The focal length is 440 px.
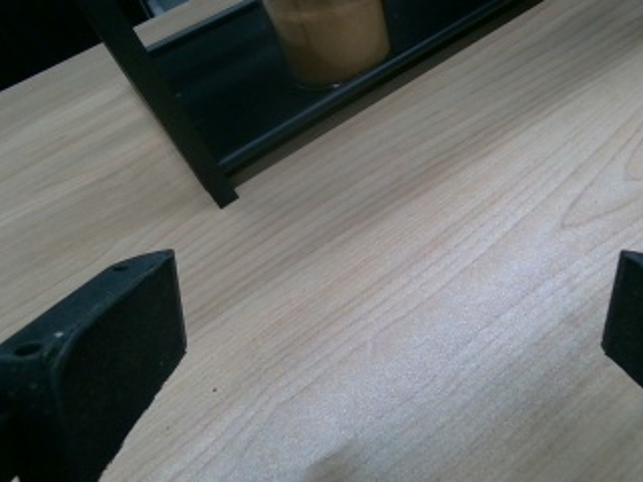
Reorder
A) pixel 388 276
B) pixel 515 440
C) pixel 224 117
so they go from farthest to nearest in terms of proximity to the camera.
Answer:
pixel 224 117 > pixel 388 276 > pixel 515 440

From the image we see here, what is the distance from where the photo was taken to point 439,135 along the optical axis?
0.169 m

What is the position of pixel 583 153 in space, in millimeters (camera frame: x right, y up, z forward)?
(87, 29, 139)

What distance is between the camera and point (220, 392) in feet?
0.395

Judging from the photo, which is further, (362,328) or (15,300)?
(15,300)

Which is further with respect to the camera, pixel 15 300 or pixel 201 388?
pixel 15 300

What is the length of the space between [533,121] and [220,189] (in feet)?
0.398

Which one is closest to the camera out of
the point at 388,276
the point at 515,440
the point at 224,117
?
the point at 515,440

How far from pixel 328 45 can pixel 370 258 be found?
0.107m

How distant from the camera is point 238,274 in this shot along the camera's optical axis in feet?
0.491

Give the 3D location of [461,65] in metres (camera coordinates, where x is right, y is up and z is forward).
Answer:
(0.066, 0.082, 0.201)

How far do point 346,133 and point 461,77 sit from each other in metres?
0.059

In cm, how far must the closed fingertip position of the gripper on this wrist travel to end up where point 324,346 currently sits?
2.7

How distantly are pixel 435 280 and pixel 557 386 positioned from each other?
4.2cm

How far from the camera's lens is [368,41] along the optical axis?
7.70 inches

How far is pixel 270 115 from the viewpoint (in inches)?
7.90

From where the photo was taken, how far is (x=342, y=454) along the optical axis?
0.099 meters

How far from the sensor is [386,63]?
20.0 cm

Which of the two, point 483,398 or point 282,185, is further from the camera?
point 282,185

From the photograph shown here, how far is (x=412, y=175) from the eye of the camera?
158 millimetres

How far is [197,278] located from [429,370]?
0.087m

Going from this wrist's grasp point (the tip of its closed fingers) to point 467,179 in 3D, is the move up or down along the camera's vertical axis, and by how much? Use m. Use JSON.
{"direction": "up", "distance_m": 0.029}

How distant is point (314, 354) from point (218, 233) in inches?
2.75

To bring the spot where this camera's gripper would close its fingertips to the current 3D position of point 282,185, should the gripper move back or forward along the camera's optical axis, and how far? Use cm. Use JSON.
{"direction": "forward", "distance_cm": 6.5}

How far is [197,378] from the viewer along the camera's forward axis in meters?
0.125

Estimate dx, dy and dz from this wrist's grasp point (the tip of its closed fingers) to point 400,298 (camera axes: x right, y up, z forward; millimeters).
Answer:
(6, -9, 10)

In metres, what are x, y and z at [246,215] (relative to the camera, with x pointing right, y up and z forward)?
(-0.029, 0.010, 0.170)
